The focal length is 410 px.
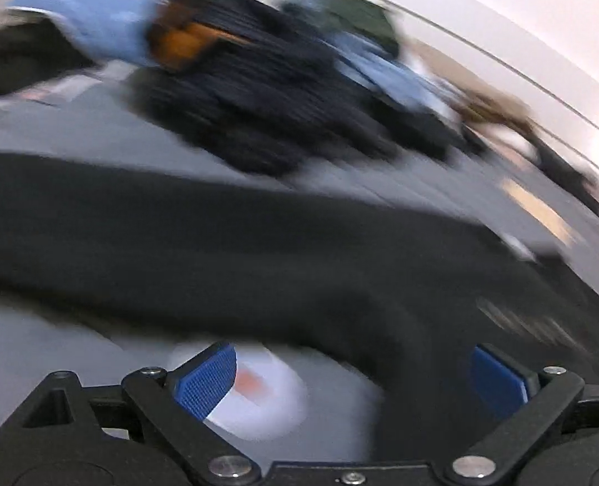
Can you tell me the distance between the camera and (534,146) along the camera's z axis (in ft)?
4.867

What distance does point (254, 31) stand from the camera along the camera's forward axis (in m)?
0.485

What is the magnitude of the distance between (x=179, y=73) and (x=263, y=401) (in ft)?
1.289

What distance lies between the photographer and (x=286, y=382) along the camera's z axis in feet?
0.841

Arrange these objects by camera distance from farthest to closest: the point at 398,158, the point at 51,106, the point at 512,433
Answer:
1. the point at 398,158
2. the point at 51,106
3. the point at 512,433

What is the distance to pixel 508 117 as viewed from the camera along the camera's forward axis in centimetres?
143.7

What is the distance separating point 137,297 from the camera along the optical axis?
0.809 ft

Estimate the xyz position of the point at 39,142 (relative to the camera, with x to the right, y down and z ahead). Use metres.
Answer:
(-0.263, -0.098, 0.348)

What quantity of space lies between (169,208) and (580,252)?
859mm

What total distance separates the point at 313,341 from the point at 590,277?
2.211 ft

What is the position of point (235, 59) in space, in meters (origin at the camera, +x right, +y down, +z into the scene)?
(-0.082, -0.222, 0.469)

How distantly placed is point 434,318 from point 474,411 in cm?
9.3

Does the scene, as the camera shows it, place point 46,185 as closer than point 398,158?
Yes

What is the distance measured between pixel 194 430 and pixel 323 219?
12.87 inches

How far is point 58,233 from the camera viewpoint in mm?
263

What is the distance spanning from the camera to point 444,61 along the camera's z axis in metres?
1.388

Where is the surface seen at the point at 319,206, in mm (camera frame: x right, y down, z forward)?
(19, -35, 399)

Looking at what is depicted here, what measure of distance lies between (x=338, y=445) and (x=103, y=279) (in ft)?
0.589

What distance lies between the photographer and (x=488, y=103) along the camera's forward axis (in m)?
1.386

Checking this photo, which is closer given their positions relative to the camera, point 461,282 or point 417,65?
point 461,282

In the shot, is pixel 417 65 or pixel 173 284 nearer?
pixel 173 284

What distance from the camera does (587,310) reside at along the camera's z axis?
512 millimetres

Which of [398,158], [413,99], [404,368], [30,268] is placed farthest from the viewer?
[413,99]
